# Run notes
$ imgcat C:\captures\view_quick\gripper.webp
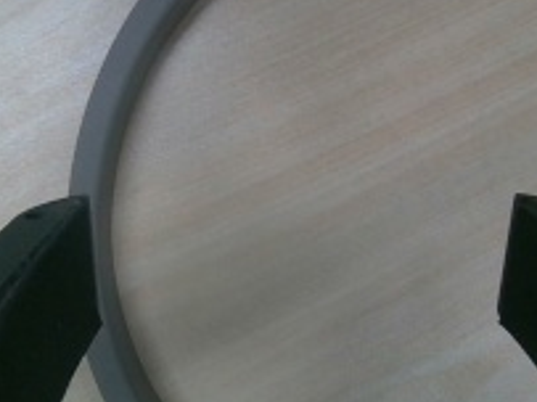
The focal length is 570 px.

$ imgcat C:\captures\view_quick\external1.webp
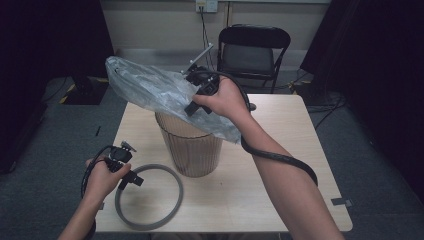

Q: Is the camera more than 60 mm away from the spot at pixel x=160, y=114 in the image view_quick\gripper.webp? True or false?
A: true
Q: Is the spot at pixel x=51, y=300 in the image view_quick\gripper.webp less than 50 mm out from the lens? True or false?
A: false
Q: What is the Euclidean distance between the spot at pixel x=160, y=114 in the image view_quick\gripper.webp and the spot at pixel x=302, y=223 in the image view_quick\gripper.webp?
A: Close to 50 mm.
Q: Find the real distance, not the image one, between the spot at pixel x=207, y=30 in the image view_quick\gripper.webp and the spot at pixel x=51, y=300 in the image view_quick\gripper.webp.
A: 96 mm or so.
